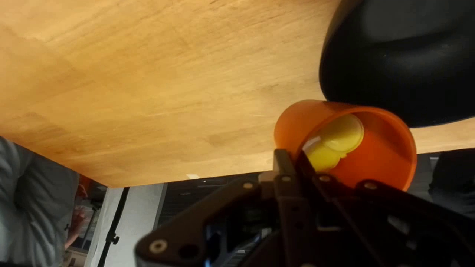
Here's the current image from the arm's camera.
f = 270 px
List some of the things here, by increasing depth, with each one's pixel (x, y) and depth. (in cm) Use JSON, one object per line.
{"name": "yellow plastic object", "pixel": [342, 135], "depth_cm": 19.8}
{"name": "black bowl", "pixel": [414, 60], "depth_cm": 25.1}

